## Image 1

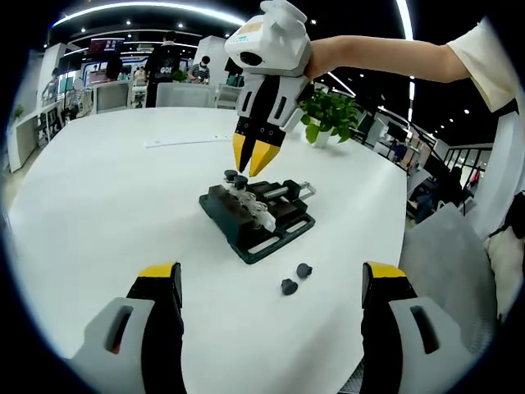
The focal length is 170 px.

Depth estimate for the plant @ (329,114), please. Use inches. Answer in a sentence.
From where the picture was taken, the plant @ (329,114) is about 26.6 inches away.
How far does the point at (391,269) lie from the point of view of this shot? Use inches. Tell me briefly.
The point at (391,269) is at a depth of 3.2 inches.
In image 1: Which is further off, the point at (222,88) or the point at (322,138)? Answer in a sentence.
Of the point at (222,88) and the point at (322,138), the one sitting further away is the point at (222,88).
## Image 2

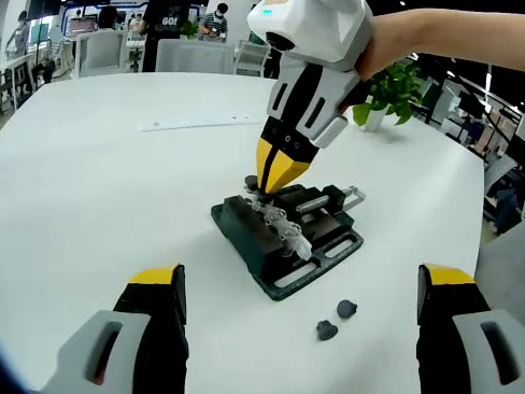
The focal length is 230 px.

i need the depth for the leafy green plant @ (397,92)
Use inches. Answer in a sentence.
The leafy green plant @ (397,92) is at a depth of 23.2 inches.
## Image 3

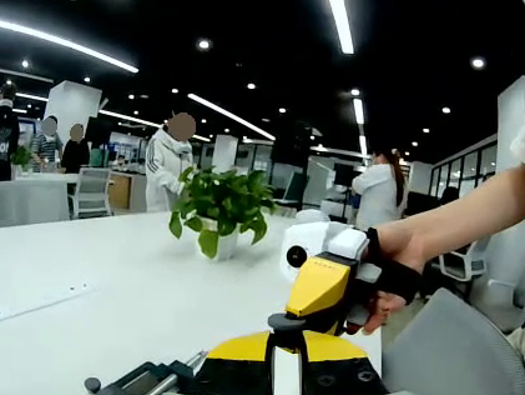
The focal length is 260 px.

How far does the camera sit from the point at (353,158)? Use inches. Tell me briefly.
The point at (353,158) is at a depth of 223.1 inches.
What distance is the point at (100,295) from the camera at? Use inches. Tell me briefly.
The depth of the point at (100,295) is 17.5 inches.
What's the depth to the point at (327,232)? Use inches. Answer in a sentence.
From the viewpoint of this photo, the point at (327,232) is 9.2 inches away.
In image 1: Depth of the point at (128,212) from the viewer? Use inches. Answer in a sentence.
The picture puts the point at (128,212) at a depth of 7.4 inches.
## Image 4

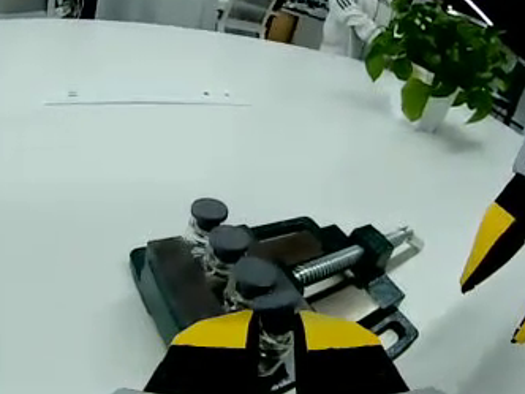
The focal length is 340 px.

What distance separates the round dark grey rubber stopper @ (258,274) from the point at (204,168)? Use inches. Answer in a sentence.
The actual distance between the round dark grey rubber stopper @ (258,274) and the point at (204,168) is close to 7.7 inches.
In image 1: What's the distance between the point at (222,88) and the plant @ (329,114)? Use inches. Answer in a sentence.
Between the point at (222,88) and the plant @ (329,114), the distance is 108.2 inches.
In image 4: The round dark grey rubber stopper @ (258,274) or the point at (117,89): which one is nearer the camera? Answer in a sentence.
For the round dark grey rubber stopper @ (258,274) versus the point at (117,89), closer to the camera is the round dark grey rubber stopper @ (258,274).
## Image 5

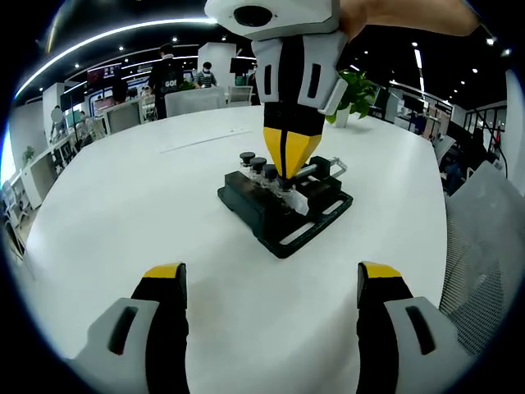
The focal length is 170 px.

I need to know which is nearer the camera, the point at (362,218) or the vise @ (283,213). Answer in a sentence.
Of the point at (362,218) and the vise @ (283,213), the one in front from the camera's view is the vise @ (283,213).
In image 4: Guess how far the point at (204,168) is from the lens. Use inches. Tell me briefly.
The point at (204,168) is at a depth of 12.4 inches.
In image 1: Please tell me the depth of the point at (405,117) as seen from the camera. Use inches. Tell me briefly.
The point at (405,117) sits 162.1 inches from the camera.
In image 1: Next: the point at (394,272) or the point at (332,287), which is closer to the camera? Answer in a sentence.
Of the point at (394,272) and the point at (332,287), the lower depth value goes to the point at (394,272).
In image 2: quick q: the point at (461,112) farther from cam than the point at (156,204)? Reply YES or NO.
YES
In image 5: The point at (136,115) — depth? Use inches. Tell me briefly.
The depth at the point at (136,115) is 51.2 inches.
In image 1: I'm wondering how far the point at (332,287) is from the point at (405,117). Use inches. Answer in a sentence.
The point at (405,117) and the point at (332,287) are 257.8 inches apart.
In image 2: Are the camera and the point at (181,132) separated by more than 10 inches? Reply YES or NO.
YES
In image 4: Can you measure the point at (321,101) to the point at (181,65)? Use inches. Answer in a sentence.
The segment joining the point at (321,101) and the point at (181,65) has a length of 11.0 inches.
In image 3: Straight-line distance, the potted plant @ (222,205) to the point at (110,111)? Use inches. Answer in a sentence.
From the potted plant @ (222,205) to the point at (110,111) it is 232.6 inches.
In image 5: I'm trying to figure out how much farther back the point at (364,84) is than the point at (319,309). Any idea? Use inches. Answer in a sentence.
The difference in camera distance, the point at (364,84) minus the point at (319,309), is 17.6 inches.
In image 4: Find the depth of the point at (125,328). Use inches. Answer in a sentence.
Relative to the camera, the point at (125,328) sits at a depth of 6.3 inches.
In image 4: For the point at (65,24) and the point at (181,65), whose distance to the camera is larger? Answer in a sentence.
Depth comparison of the point at (65,24) and the point at (181,65): the farther is the point at (65,24).
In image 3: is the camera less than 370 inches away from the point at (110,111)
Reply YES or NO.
YES
